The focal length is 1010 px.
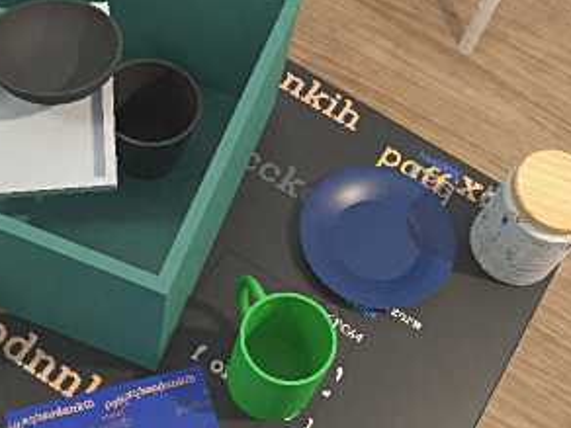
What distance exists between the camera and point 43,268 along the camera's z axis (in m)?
0.75

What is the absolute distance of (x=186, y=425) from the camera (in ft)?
2.69

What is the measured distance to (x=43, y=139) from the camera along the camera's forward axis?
0.85 meters

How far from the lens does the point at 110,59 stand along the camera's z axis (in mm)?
856

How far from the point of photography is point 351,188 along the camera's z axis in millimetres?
963

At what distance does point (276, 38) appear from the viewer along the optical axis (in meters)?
0.83

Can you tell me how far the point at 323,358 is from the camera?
0.83 m

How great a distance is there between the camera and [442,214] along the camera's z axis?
962 mm

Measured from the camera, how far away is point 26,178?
0.84 metres
